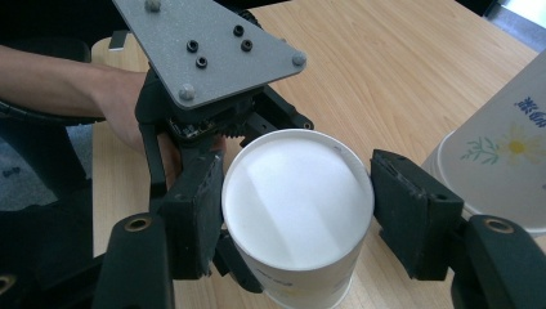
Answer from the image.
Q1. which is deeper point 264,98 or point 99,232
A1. point 99,232

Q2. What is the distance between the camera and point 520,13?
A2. 1.437m

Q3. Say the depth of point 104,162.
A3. 0.293m

